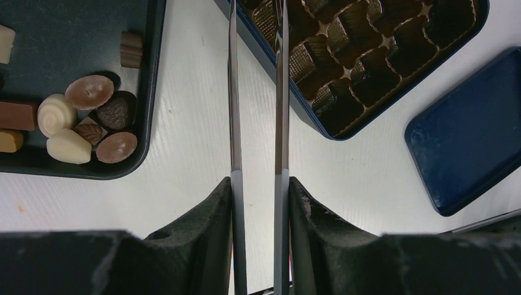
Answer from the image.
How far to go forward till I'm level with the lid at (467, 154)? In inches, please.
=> 5.7
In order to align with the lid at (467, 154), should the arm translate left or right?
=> right
